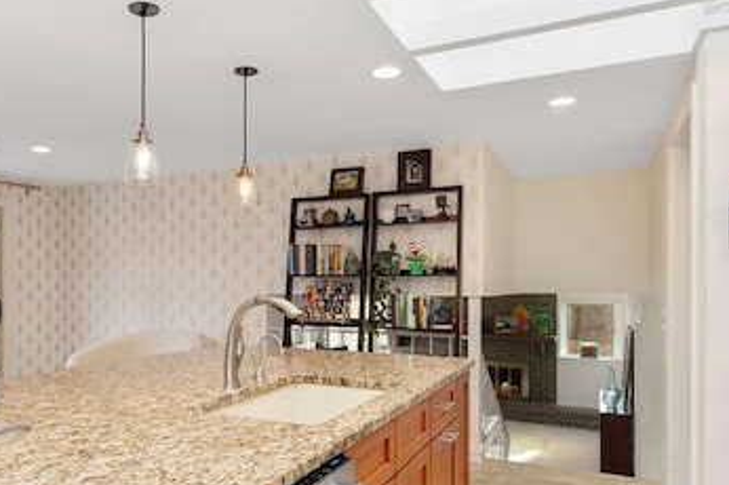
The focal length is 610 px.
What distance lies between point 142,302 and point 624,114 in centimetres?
429

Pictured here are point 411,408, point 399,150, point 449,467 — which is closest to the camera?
point 411,408

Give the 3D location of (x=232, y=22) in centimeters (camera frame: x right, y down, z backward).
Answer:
(-54, -87, -242)

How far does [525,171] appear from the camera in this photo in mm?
6015

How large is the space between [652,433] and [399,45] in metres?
3.68

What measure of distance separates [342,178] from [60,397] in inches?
136

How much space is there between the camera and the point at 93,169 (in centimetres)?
518

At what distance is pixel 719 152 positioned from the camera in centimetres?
272

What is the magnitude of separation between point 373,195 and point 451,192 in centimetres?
58

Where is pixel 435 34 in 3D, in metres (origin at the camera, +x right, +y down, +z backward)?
(0.28, -0.89, -2.79)

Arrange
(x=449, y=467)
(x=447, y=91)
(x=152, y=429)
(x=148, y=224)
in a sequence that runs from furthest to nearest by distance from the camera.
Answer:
(x=148, y=224)
(x=447, y=91)
(x=449, y=467)
(x=152, y=429)

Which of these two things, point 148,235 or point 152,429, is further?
point 148,235

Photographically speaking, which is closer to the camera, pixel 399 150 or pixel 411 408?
pixel 411 408

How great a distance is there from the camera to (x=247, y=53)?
2762 millimetres

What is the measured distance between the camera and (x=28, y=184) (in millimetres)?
5665

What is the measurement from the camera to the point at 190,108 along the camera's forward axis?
3522 millimetres

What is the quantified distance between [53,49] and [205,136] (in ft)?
5.36

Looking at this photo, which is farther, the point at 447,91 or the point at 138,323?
the point at 138,323

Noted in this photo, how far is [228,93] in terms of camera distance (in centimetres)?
330

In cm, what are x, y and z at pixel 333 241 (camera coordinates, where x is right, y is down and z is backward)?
(-28, 0, -504)

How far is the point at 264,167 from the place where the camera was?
5.22 meters

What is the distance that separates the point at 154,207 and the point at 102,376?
3.82 metres

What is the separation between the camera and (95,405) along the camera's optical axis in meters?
1.62
